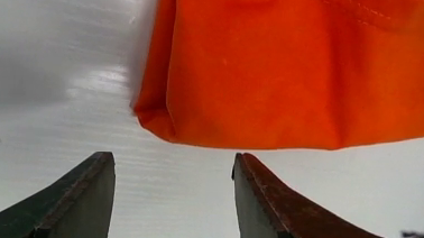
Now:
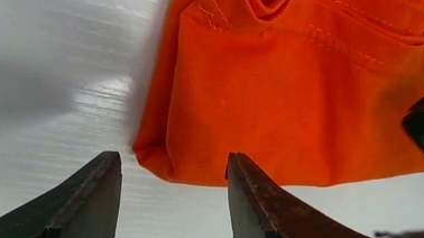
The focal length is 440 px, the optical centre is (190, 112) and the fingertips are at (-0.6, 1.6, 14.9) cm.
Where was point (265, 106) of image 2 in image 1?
[268, 64]
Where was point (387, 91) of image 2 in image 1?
[396, 48]
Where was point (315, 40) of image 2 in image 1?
out of view
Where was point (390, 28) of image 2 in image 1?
out of view
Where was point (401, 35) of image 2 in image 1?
out of view
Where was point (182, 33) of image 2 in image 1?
out of view
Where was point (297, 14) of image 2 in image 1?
out of view
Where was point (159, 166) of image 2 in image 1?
[161, 128]
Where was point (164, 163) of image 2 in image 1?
[165, 124]
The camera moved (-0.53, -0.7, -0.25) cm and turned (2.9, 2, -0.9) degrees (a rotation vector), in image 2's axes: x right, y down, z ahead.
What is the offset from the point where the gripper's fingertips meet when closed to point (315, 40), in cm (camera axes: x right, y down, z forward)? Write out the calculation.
In image 1: out of view, so can't triangulate
Estimated depth ≈ 19.3 cm
Right of the camera = (x - centre x) · depth / focal length = (315 - 190) · 19.3 / 440 = 5.5 cm
Down from the camera = (y - centre y) · depth / focal length = (40 - 112) · 19.3 / 440 = -3.2 cm
Offset = (right, down, depth) - fingertips = (5.5, -3.2, 19.3) - (-0.6, 1.6, 14.9) = (6.1, -4.8, 4.4) cm
If I closed now, would that point be between the fingertips? no
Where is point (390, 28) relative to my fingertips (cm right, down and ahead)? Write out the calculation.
In image 1: out of view, so can't triangulate
Estimated depth ≈ 20.2 cm
Right of the camera = (x - centre x) · depth / focal length = (390 - 190) · 20.2 / 440 = 9.2 cm
Down from the camera = (y - centre y) · depth / focal length = (28 - 112) · 20.2 / 440 = -3.9 cm
Offset = (right, down, depth) - fingertips = (9.2, -3.9, 20.2) - (-0.6, 1.6, 14.9) = (9.8, -5.5, 5.3) cm
If I closed now, would that point be between the fingertips? no
